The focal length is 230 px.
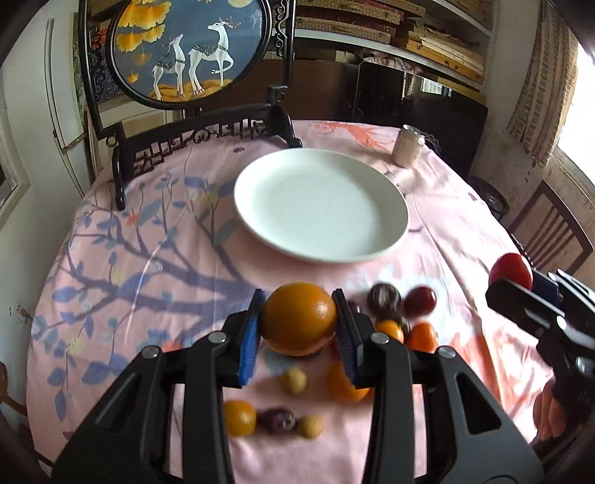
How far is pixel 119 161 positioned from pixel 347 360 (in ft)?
1.45

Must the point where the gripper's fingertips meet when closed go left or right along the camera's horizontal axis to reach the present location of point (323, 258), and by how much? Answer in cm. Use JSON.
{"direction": "right", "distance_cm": 2.7}

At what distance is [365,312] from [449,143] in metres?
1.48

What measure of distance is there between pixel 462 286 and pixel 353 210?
0.21 m

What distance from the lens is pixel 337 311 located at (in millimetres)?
103

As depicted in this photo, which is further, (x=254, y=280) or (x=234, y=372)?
(x=254, y=280)

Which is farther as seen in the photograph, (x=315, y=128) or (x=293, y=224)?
(x=315, y=128)

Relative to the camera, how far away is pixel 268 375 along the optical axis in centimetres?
18.4

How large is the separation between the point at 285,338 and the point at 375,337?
0.04m

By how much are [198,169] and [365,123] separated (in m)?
0.97

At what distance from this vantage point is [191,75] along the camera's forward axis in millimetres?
298

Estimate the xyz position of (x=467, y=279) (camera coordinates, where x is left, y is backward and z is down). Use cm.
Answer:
(-25.3, -26.8, 6.5)

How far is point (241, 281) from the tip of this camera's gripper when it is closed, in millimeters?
133

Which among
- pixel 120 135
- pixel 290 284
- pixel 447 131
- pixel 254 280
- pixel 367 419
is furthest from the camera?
pixel 447 131

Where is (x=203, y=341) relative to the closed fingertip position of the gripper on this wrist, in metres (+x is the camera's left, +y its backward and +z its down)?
(0.035, 0.057, 0.005)

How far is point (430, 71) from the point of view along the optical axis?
94.4 centimetres

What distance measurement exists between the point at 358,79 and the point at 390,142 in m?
0.59

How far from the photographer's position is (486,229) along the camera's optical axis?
0.35 metres

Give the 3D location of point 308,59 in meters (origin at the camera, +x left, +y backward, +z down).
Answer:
(-0.055, -0.935, -0.924)

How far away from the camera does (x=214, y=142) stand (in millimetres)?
467

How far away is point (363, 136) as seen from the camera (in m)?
0.56

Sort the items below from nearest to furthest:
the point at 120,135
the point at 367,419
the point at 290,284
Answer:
the point at 290,284
the point at 367,419
the point at 120,135

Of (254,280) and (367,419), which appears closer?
(367,419)

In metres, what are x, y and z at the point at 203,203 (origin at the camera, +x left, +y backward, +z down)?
(0.144, -0.326, -0.050)

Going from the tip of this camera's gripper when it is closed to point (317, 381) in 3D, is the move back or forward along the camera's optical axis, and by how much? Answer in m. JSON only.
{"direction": "forward", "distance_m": 0.052}

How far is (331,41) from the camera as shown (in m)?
0.83

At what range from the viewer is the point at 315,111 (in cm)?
104.5
